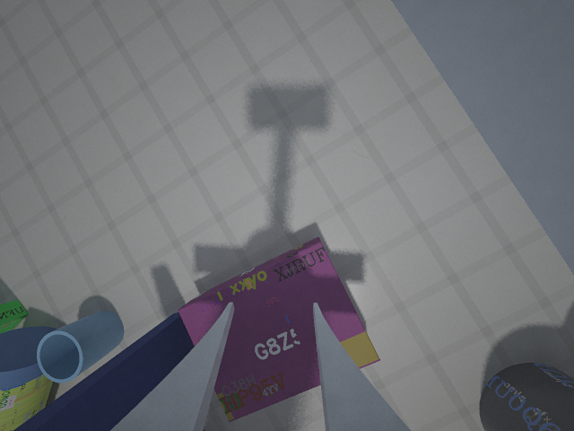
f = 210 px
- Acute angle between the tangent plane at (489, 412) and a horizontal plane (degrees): 89
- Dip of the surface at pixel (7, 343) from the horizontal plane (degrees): 90
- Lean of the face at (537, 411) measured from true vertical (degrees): 0
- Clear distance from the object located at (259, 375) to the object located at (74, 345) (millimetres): 80
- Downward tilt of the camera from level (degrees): 84
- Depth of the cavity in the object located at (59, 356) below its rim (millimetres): 34
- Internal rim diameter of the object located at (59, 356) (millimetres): 34
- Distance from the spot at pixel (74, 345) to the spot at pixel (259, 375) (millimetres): 172
